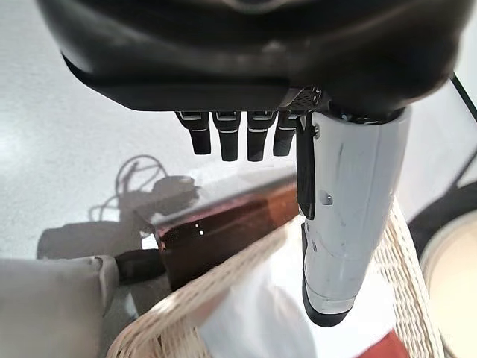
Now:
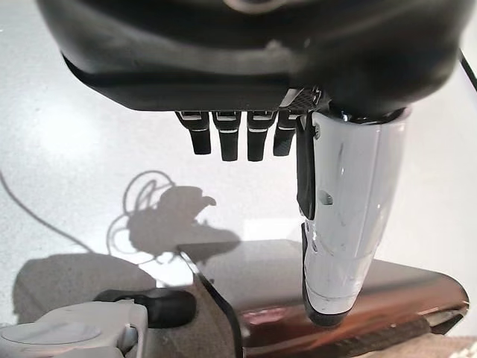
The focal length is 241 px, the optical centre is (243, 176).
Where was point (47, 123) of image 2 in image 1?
out of view
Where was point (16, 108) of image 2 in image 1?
out of view
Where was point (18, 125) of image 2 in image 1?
out of view
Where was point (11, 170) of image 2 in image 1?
out of view
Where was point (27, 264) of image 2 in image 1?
out of view
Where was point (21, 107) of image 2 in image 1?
out of view
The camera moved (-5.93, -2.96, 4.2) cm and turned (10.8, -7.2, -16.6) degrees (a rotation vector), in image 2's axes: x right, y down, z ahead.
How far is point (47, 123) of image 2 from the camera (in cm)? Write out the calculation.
In image 1: out of view, so can't triangulate
Depth by eye ~ 46.0 cm
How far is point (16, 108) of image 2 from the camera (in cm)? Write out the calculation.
In image 1: out of view, so can't triangulate
Depth by eye ~ 44.8 cm
